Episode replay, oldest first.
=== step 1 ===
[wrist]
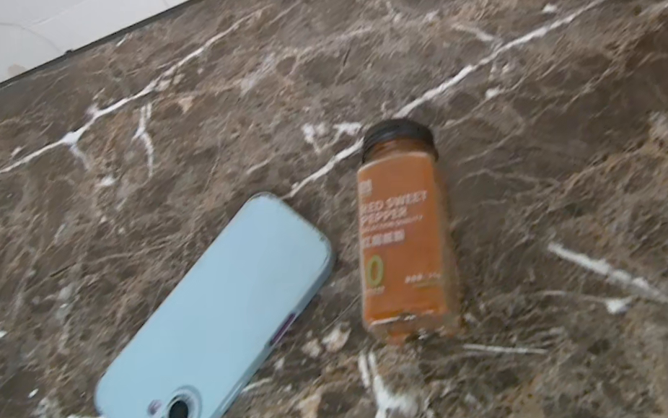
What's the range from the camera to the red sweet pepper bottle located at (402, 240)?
~0.228 m
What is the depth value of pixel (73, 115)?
~0.439 m
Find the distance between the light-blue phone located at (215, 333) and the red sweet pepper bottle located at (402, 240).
~0.126 m
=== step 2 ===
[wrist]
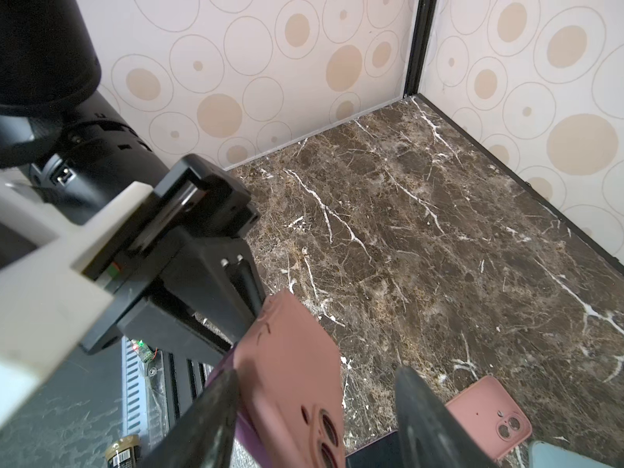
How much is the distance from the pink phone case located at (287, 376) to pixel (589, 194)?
~0.651 m
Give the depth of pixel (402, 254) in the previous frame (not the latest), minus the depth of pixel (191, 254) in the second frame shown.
0.108 m
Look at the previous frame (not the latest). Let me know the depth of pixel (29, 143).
~0.443 m
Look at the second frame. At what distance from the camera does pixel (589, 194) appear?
~0.474 m
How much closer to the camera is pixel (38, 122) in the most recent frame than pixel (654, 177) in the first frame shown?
0.119 m
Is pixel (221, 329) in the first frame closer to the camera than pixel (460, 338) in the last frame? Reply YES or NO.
YES
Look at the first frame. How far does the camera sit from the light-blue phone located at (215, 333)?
~0.285 m
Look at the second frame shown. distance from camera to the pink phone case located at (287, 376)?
~0.113 m
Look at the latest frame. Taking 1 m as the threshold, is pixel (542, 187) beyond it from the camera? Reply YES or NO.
NO
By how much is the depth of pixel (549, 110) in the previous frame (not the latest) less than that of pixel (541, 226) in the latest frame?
0.220 m
